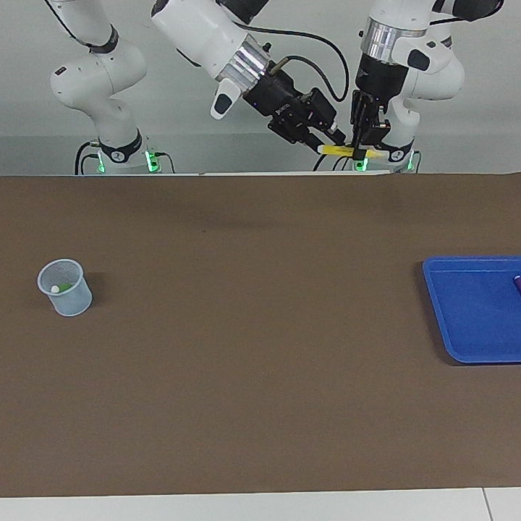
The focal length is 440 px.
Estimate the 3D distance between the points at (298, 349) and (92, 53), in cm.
86.2
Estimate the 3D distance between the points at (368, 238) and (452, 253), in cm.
20.6
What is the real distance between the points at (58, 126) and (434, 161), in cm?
167.2
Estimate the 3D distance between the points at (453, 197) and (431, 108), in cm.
81.1
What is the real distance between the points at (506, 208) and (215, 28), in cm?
92.5
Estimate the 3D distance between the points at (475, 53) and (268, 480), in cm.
164.7
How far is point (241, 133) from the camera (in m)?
1.914
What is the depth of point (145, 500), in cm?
77.4
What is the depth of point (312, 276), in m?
1.050
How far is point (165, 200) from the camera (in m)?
1.183
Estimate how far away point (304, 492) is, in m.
0.783
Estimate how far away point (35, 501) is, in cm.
76.8
